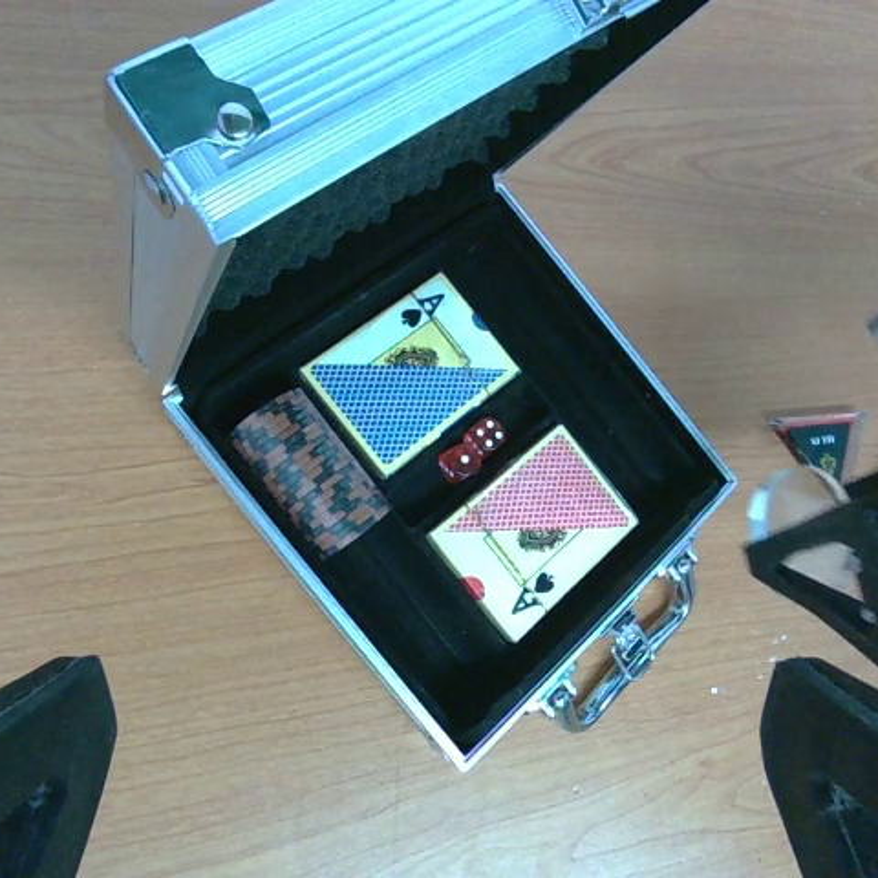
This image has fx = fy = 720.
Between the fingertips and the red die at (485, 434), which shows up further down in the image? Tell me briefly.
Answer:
The fingertips are further down in the image.
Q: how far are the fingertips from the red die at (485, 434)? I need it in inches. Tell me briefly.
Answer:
About 10.4 inches.
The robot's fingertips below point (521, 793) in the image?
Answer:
No.
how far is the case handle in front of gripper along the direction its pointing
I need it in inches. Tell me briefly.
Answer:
Estimated 8.1 inches.
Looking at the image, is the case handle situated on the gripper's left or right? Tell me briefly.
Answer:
right
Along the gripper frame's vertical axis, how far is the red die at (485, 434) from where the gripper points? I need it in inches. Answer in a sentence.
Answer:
Move 2.9 inches down.
